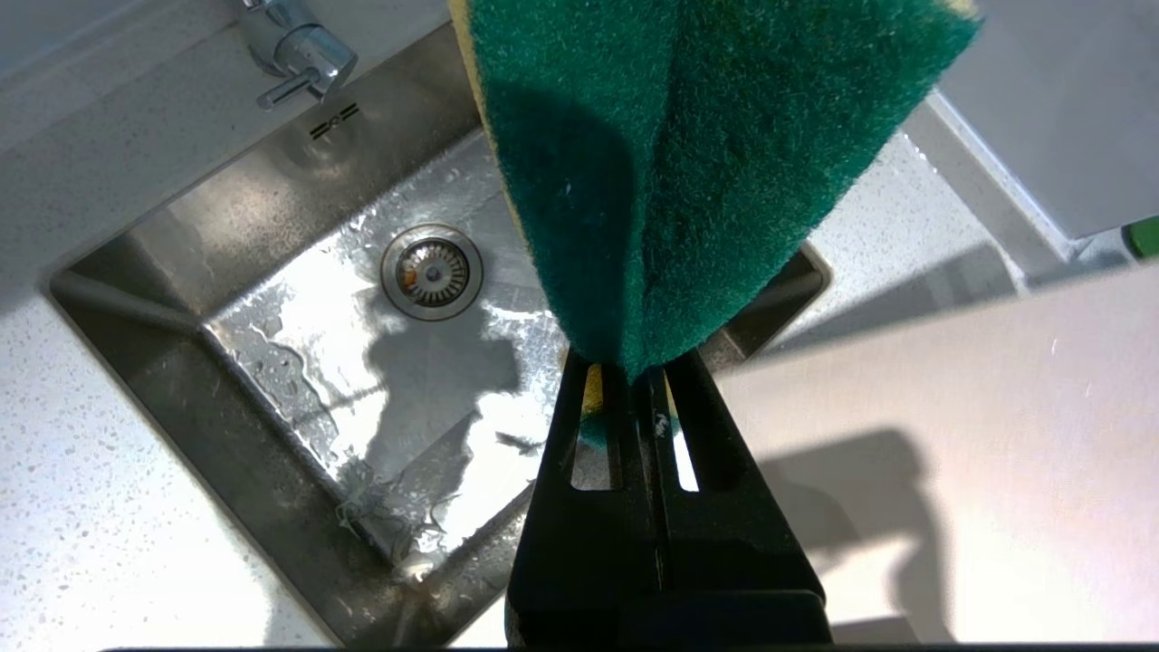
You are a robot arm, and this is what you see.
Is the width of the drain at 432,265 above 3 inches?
Yes
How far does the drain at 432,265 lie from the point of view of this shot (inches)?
Approx. 28.1 inches
